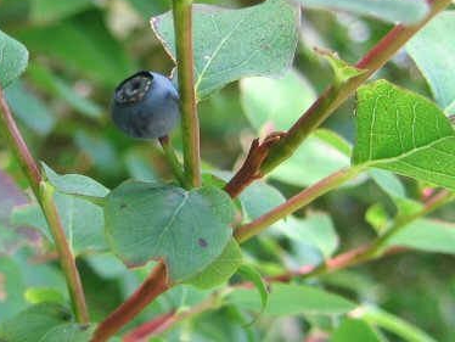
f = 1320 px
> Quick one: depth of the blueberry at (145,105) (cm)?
Close to 16.8 cm.
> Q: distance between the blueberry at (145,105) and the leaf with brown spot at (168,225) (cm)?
1.7 cm
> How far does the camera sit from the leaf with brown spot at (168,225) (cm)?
I'd estimate 16.1 cm.
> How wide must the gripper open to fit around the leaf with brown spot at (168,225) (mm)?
Looks like 15 mm.
